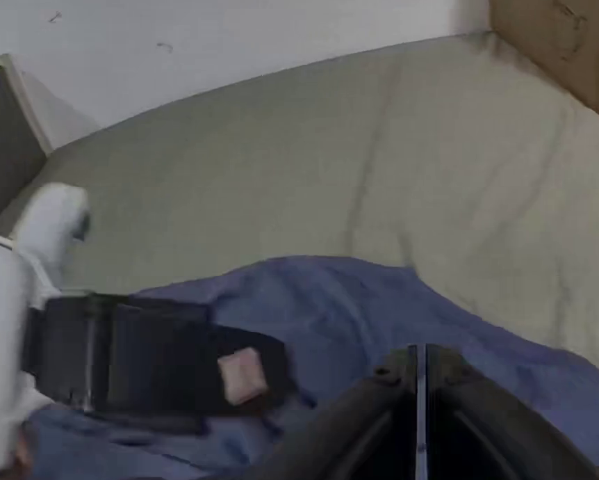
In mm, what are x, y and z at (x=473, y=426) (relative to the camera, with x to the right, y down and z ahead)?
(33, 39, 70)

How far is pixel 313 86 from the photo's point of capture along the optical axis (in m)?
0.866

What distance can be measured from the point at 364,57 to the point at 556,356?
35.36 inches

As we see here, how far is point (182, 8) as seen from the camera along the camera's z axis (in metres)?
0.951

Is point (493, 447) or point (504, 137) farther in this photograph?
point (504, 137)

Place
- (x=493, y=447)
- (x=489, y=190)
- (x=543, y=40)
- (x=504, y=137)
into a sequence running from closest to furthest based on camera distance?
(x=493, y=447)
(x=489, y=190)
(x=504, y=137)
(x=543, y=40)

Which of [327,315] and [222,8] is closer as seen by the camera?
[327,315]

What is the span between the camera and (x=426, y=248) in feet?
1.307

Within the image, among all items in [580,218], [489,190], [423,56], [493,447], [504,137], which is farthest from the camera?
[423,56]

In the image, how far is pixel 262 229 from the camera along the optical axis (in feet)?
1.690

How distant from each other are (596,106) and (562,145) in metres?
0.152

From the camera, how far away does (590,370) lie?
0.778 ft

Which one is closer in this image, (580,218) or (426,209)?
(580,218)

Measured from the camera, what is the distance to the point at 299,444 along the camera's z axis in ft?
0.240

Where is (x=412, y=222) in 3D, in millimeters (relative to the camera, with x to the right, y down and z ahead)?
(127, -19, 434)

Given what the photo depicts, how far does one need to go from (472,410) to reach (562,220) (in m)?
0.379

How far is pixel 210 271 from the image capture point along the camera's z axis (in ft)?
1.592

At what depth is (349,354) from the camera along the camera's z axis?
12.85 inches

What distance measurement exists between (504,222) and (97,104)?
1236 millimetres

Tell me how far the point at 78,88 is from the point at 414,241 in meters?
1.196

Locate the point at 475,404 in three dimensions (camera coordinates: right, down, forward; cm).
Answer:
(3.5, 3.6, 7.4)

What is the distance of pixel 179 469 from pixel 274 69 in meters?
1.005

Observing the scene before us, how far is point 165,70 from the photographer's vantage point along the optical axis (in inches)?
42.21
